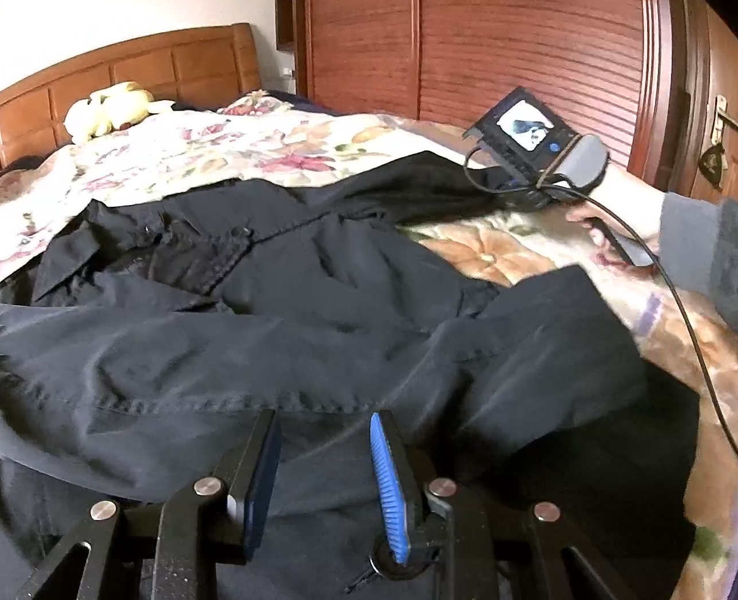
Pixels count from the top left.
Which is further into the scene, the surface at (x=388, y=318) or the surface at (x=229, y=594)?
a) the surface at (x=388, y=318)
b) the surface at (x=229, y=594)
a
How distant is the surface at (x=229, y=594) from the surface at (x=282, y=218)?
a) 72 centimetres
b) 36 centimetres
b
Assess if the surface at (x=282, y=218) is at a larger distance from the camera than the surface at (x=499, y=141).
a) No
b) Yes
b
